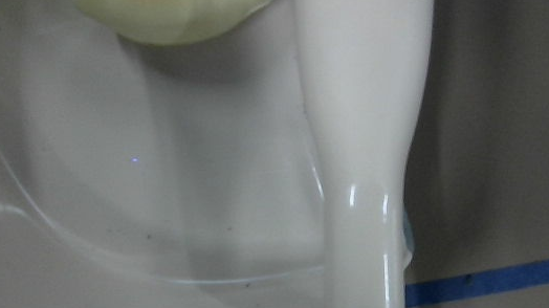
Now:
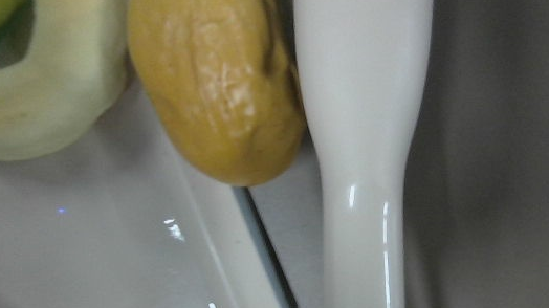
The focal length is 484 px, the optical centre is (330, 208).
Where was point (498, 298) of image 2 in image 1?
out of view
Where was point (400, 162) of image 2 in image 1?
moved
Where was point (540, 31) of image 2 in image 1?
out of view
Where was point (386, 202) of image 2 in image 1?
moved
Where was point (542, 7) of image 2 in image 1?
out of view
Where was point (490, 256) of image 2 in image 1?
out of view
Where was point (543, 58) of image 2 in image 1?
out of view
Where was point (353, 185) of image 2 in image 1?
moved
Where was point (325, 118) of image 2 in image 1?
moved
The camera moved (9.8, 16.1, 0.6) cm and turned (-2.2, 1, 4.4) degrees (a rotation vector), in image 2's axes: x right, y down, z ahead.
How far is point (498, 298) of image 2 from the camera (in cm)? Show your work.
In image 1: out of view, so can't triangulate
Depth ≈ 21.4 cm
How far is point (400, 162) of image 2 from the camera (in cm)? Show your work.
In image 1: it moved, so can't triangulate
Depth ≈ 14.1 cm
